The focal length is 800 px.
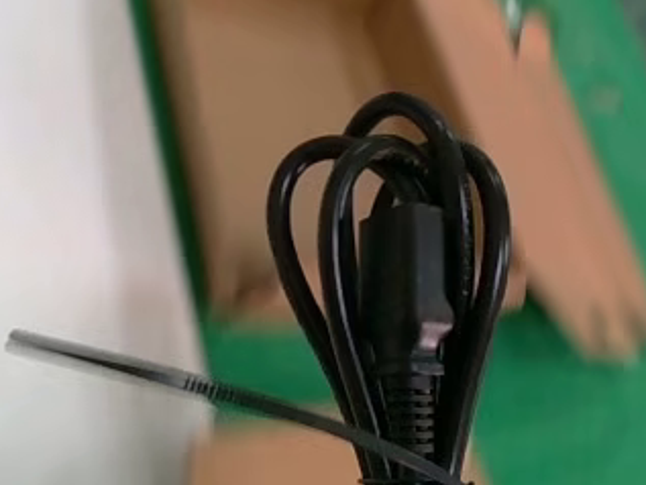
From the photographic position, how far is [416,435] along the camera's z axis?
0.137 meters

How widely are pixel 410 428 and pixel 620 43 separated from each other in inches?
30.39

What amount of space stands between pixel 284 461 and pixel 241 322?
80 mm

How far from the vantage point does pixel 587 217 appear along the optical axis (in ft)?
2.041

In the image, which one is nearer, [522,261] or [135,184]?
[135,184]

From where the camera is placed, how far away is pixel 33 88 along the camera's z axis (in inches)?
15.11

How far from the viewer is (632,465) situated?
519mm

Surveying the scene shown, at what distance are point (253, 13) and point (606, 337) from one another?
30.6 centimetres

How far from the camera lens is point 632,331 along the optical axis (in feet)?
1.902

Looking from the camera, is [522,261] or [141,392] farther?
[522,261]

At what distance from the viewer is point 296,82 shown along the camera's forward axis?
0.506m

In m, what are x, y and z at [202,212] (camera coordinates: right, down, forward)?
(-0.057, -0.014, 0.387)

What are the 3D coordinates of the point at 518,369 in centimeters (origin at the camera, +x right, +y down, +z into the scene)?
(12.4, 8.0, 50.0)

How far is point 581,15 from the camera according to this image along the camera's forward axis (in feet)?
2.585

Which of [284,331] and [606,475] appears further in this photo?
[606,475]

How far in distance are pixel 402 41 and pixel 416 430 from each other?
44.3 centimetres

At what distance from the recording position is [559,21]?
0.757 m
